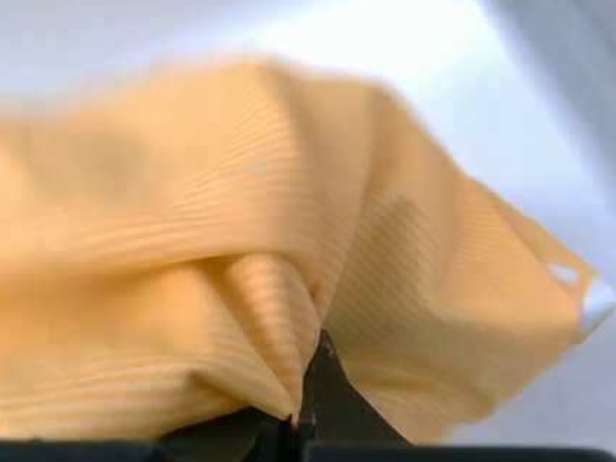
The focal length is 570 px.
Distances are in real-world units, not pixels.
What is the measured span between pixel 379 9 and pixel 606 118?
0.229 meters

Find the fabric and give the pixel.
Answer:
(140, 290)

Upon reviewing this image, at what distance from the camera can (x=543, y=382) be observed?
0.376m

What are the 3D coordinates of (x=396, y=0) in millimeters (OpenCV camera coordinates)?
(84, -217, 550)

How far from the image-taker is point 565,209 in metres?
0.428

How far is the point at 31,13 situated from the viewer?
448 mm

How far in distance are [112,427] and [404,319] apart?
9.8 cm

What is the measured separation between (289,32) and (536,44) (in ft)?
0.734

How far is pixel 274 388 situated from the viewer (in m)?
0.093

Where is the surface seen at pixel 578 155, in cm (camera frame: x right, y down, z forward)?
(21.4, -6.0, 44.7)

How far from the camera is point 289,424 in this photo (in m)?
0.084

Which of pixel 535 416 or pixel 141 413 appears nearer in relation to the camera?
pixel 141 413

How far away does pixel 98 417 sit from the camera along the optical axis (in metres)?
0.081

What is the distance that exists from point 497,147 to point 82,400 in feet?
1.426

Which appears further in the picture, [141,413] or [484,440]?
[484,440]

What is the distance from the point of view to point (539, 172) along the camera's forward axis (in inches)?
17.58

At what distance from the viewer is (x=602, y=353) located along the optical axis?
0.377 m
